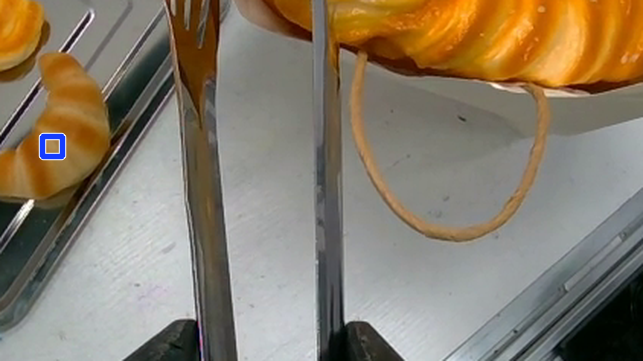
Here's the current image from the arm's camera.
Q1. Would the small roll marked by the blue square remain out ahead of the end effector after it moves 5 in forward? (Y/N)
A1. Y

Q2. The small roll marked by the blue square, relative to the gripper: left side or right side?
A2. left

